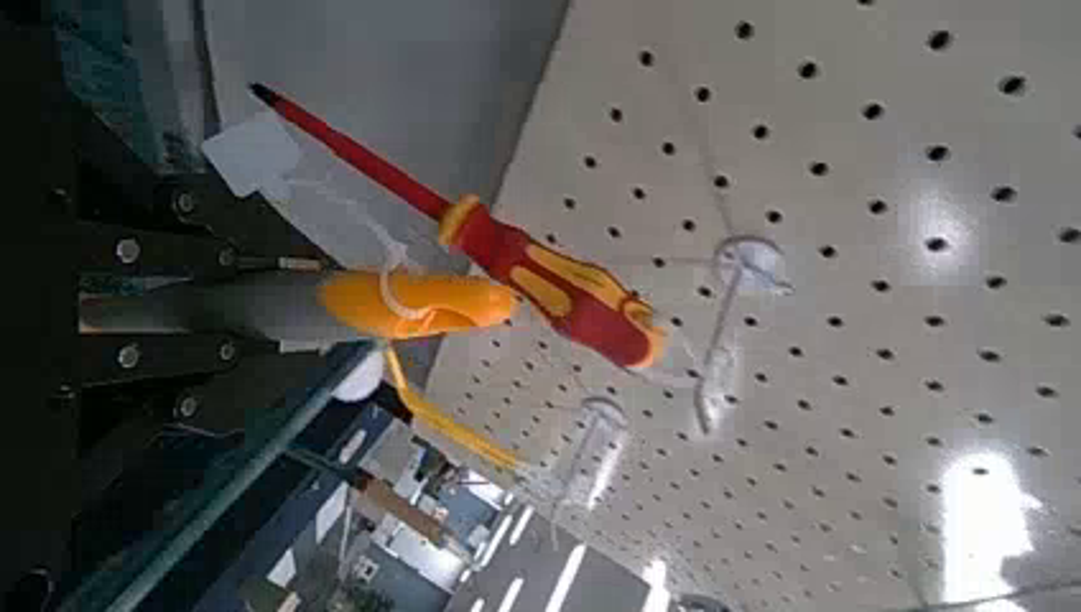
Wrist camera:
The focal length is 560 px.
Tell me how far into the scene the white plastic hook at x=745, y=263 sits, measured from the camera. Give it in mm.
270mm
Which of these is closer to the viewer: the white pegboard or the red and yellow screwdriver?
the red and yellow screwdriver
